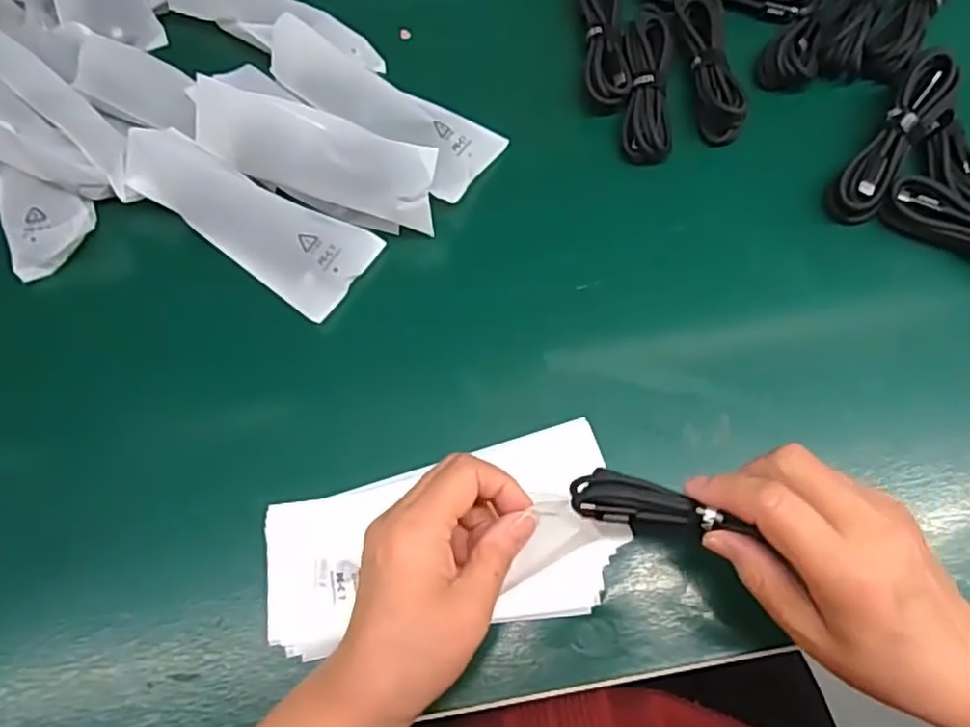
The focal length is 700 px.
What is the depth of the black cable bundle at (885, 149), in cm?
41.8
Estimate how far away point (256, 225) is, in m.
0.40
